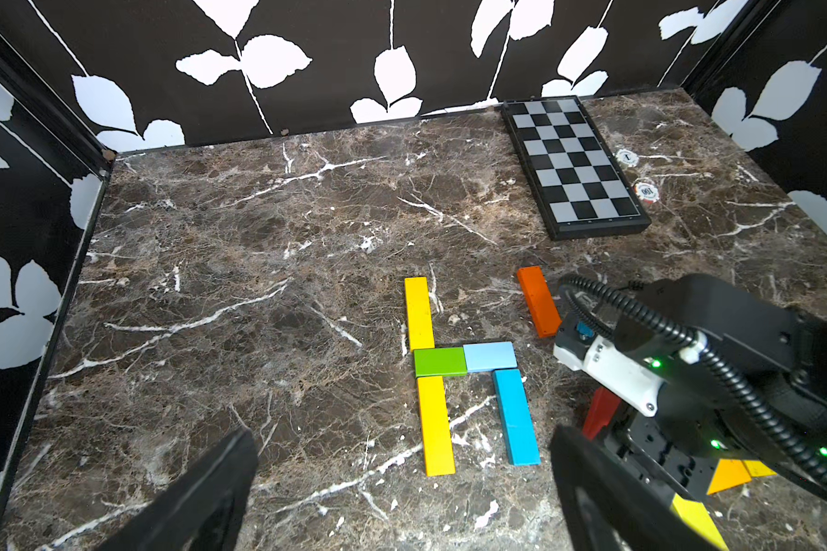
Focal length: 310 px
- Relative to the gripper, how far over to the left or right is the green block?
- Maybe 44 millimetres right.
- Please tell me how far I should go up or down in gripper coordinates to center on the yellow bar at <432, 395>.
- You'd move 193 millimetres down.
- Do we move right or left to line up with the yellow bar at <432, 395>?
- Right, I think.
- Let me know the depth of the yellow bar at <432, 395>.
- Estimated at 351 millimetres.
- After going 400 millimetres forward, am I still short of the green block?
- No.
